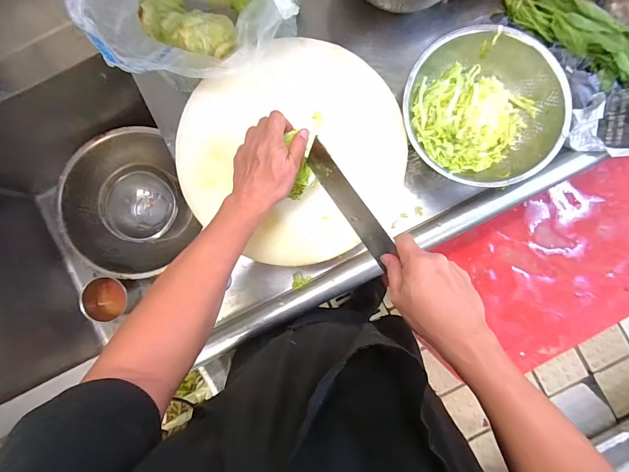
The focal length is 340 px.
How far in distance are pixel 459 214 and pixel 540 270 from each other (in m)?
0.44

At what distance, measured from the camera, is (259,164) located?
0.43 metres

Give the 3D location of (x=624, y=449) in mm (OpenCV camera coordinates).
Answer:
(995, 683, 1079)

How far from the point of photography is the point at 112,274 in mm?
824

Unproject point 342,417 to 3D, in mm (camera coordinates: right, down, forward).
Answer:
(22, 146, 270)

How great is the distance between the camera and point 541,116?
556 millimetres

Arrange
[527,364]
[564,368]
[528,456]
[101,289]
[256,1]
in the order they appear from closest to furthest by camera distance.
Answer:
1. [528,456]
2. [256,1]
3. [527,364]
4. [101,289]
5. [564,368]

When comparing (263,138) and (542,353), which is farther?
(542,353)

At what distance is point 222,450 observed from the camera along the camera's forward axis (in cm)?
22.8

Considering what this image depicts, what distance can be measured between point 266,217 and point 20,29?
60.6 cm

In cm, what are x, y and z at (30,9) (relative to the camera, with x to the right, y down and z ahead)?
(-52.2, -41.6, 61.7)

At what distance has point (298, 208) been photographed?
51.9 cm

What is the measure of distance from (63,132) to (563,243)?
1264 mm

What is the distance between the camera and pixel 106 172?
87.2cm

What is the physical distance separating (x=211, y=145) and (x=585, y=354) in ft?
5.22

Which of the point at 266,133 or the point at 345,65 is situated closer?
the point at 266,133

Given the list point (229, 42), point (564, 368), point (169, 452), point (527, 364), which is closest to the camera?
point (169, 452)

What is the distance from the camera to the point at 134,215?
2.718ft

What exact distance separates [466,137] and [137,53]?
1.708 feet

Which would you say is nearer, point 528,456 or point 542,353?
point 528,456

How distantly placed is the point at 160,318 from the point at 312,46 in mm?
459

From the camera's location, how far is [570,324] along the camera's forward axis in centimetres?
81.4

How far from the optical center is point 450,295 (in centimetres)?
33.6
